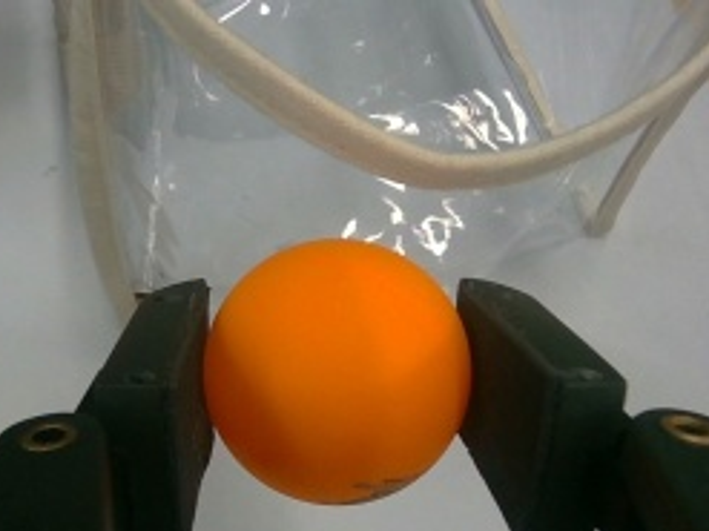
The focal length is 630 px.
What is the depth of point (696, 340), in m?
0.298
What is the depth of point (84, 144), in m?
0.178
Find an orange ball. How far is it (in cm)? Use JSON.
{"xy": [337, 363], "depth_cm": 8.9}
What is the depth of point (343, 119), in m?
0.106
